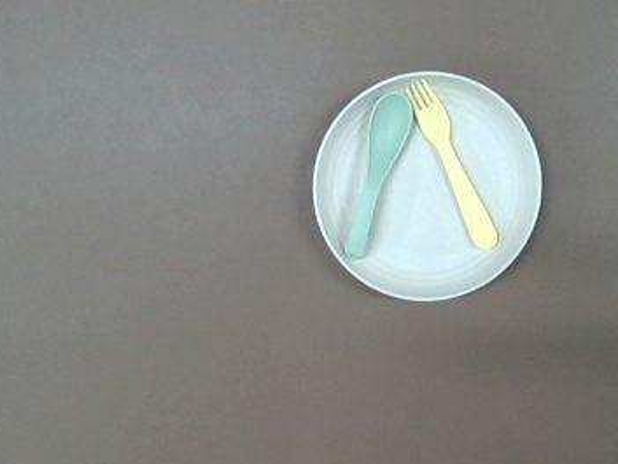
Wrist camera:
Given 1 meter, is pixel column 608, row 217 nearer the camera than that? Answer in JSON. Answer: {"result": true}
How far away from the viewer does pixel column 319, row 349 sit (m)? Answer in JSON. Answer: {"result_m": 0.638}
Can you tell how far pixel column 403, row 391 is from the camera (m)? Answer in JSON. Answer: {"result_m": 0.633}
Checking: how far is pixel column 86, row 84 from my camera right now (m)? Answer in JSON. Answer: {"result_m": 0.638}
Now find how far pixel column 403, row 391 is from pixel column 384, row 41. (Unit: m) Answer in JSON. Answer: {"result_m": 0.321}
